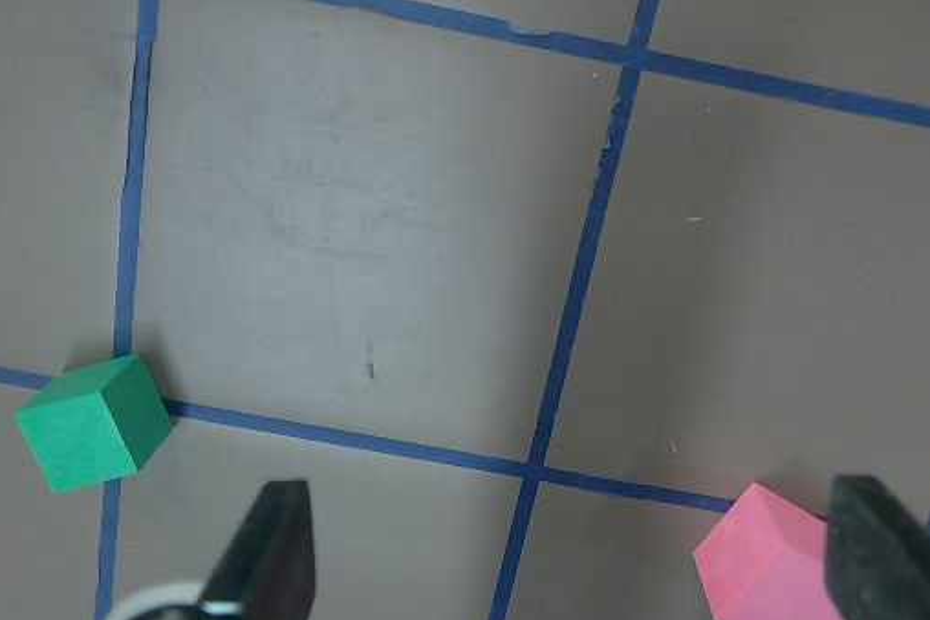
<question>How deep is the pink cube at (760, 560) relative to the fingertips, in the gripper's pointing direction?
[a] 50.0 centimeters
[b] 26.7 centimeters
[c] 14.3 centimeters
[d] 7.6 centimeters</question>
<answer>[b]</answer>
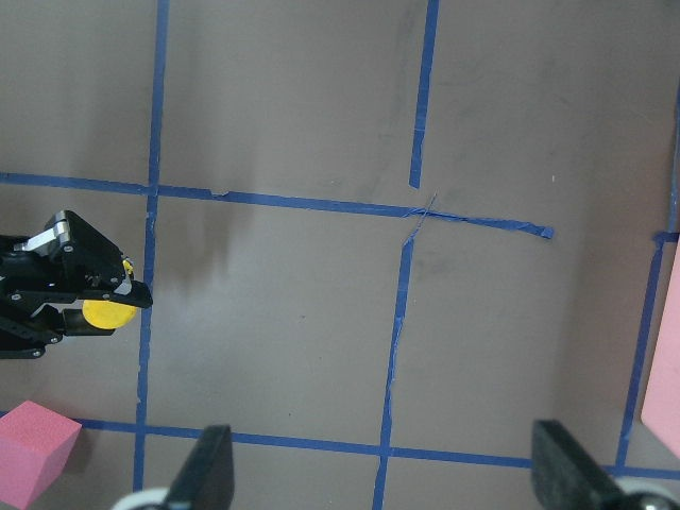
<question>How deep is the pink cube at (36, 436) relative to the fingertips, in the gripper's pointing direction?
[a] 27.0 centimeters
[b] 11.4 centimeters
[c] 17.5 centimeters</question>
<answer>[a]</answer>
